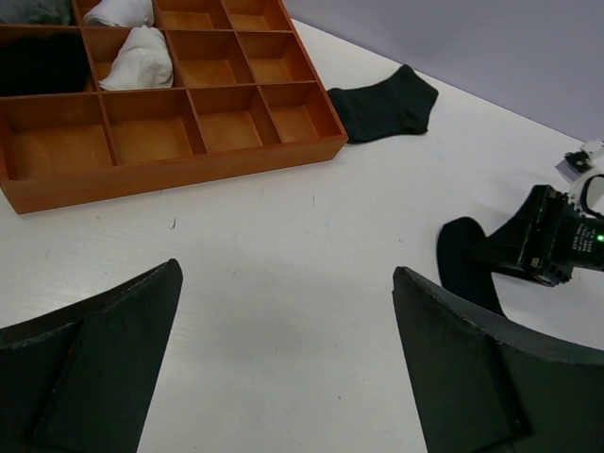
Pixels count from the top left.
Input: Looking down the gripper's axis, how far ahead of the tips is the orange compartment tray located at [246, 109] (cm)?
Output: That'd be 32.7 centimetres.
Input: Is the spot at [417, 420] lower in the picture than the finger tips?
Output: Yes.
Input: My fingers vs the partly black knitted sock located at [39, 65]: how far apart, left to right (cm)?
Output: Roughly 25.4 centimetres left.
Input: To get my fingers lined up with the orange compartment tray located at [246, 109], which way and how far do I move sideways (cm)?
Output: Around 6.6 centimetres left.
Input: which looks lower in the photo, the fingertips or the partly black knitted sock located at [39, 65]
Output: In the photo, the fingertips appear lower than the partly black knitted sock located at [39, 65].
